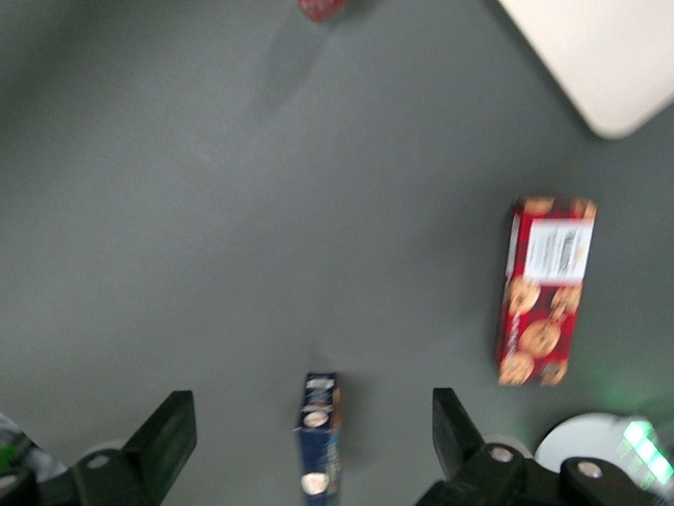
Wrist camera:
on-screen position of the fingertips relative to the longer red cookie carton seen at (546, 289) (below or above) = below
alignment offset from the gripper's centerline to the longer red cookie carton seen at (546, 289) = right by 0.23 m and down by 0.02 m
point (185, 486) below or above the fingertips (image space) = below
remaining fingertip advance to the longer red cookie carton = 0.26 m
